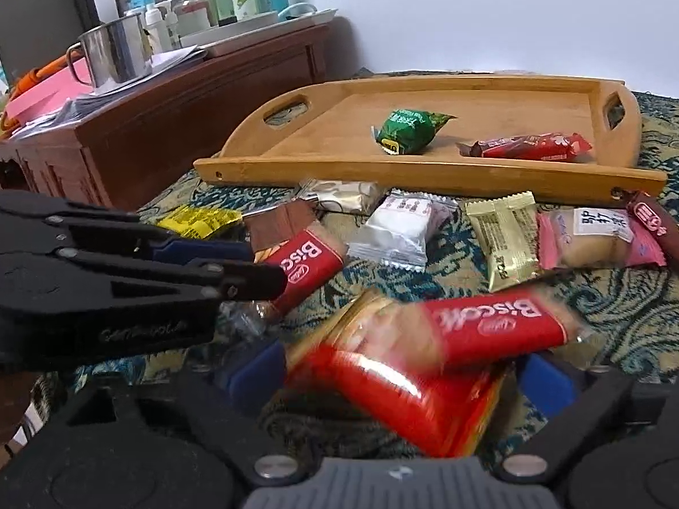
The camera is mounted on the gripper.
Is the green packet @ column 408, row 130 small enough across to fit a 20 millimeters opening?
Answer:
no
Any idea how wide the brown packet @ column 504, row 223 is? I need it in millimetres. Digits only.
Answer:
32
